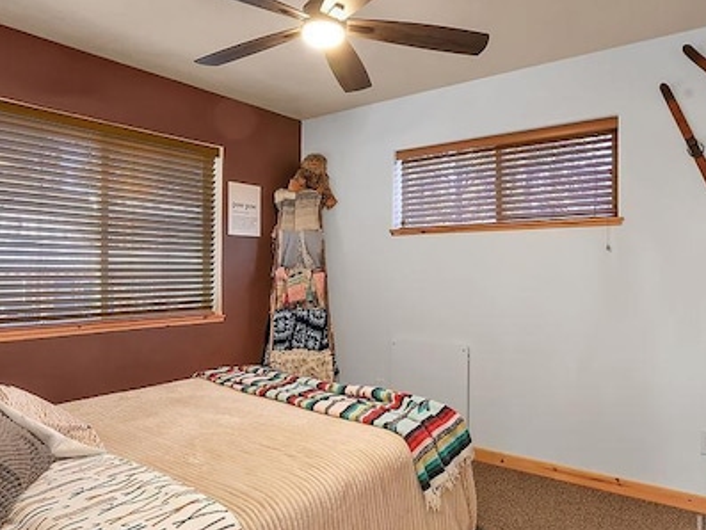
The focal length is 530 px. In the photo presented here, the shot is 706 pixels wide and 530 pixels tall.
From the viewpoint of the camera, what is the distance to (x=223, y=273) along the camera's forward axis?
3874mm

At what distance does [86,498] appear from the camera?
144cm

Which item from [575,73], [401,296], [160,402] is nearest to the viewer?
[160,402]

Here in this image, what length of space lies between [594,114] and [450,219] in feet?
3.71

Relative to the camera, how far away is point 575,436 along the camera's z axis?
119 inches

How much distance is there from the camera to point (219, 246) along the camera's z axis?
3.86 meters

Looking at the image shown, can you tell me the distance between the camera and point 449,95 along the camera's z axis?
11.7 feet

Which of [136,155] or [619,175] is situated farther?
[136,155]

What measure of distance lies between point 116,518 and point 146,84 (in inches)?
111

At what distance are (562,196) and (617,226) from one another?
1.30ft

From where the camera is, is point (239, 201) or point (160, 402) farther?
point (239, 201)

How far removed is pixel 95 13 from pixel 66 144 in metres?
0.82

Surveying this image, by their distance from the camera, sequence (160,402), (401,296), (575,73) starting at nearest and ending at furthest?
(160,402) < (575,73) < (401,296)

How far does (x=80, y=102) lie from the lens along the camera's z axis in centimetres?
311

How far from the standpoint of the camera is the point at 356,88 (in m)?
2.49

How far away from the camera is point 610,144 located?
296 centimetres

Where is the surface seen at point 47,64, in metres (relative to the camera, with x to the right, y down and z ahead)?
(-1.65, -1.09, 2.96)

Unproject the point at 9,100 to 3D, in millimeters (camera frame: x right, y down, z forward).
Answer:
(-1775, -857, 2847)

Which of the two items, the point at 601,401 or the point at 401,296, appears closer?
the point at 601,401

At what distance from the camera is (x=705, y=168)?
2563 millimetres

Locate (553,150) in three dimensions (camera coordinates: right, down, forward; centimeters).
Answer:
(125, -71, 318)

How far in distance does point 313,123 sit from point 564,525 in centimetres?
334

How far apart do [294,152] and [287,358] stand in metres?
1.68
